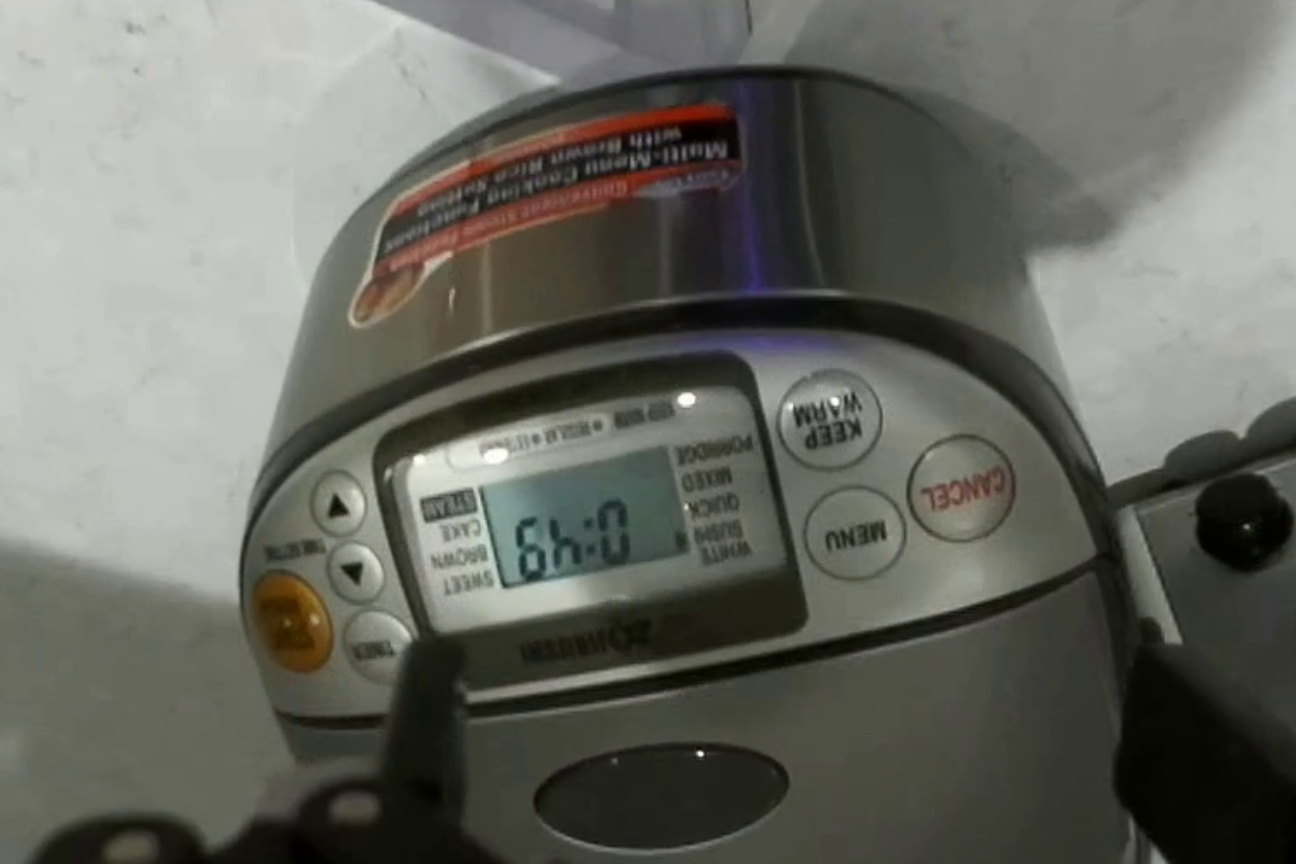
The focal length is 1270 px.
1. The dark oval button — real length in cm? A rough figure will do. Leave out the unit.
6
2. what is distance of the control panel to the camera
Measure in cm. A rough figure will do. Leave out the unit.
27
